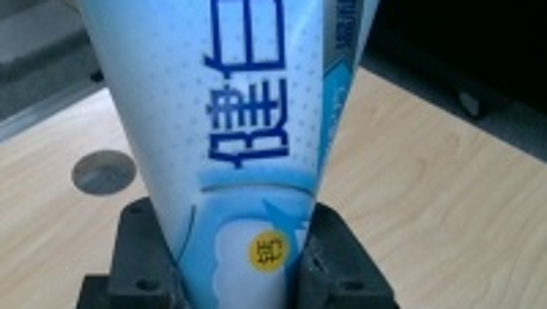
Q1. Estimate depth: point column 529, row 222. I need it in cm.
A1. In camera coordinates, point column 529, row 222 has a depth of 43.5 cm.

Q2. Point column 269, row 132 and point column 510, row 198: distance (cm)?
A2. The distance from point column 269, row 132 to point column 510, row 198 is 40.2 cm.

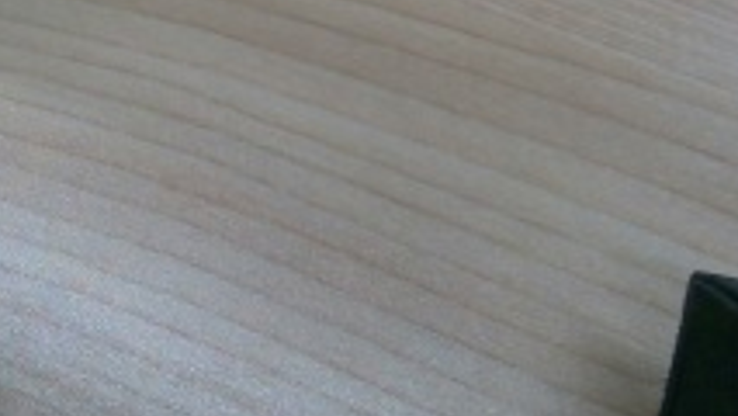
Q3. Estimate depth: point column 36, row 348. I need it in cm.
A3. In camera coordinates, point column 36, row 348 has a depth of 9.2 cm.

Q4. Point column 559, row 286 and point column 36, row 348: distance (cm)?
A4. The distance from point column 559, row 286 to point column 36, row 348 is 7.1 cm.

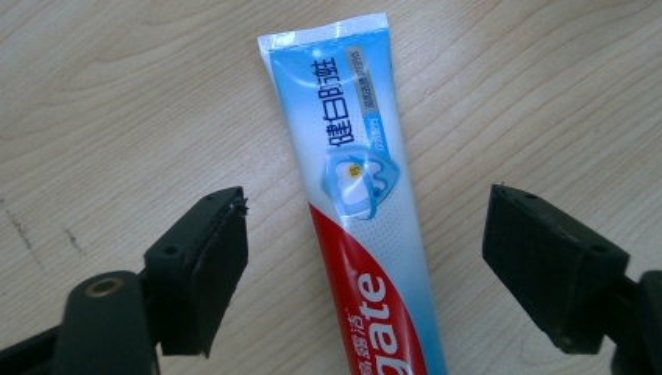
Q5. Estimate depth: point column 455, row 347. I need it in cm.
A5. In camera coordinates, point column 455, row 347 has a depth of 15.5 cm.

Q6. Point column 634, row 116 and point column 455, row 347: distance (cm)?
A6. The distance from point column 634, row 116 to point column 455, row 347 is 13.2 cm.

